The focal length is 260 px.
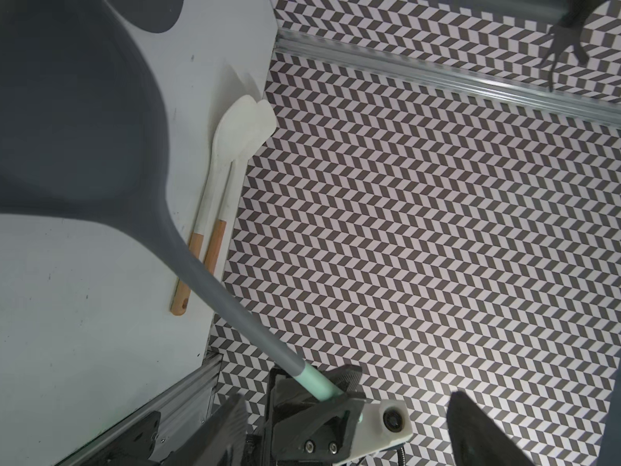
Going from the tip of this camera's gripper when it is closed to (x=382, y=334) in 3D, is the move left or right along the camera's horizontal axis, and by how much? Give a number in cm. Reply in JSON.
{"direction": "right", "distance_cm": 16.5}

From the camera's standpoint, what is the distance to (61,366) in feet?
0.930

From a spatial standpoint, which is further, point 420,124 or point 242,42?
point 420,124

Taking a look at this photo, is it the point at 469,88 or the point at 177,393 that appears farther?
the point at 469,88

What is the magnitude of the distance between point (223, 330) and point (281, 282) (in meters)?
0.175

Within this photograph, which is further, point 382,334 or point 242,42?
point 382,334

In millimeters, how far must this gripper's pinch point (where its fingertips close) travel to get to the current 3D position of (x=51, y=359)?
324

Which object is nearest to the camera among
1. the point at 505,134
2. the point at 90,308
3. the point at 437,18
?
the point at 90,308

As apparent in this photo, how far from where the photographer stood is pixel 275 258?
2.107 feet

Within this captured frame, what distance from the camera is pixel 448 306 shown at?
58.2cm

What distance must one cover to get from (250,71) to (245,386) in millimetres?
659

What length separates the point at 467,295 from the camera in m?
0.579

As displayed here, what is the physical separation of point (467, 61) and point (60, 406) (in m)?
0.878

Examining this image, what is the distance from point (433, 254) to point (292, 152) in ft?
1.353

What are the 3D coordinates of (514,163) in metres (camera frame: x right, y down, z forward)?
(0.491, -0.157, 0.593)

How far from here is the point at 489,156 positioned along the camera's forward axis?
23.68 inches

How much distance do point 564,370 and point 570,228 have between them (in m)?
0.316

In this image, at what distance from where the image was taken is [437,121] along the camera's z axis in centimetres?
62.0

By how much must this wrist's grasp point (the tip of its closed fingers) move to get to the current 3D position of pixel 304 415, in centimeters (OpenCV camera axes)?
(-1.3, 6.4, 8.6)

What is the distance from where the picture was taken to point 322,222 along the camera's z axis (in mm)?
635

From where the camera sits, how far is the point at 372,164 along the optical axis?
63.2cm

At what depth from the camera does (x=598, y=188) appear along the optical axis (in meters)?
0.563

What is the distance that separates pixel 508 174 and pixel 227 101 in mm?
638

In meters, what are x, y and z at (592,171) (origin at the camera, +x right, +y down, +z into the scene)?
(0.673, -0.141, 0.567)

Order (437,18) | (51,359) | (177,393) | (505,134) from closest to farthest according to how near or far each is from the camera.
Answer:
(51,359) < (177,393) < (437,18) < (505,134)

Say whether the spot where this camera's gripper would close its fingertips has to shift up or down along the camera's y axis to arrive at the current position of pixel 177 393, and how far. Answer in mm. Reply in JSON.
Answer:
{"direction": "down", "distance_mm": 224}

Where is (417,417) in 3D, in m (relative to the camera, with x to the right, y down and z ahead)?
(0.254, 0.410, 0.573)
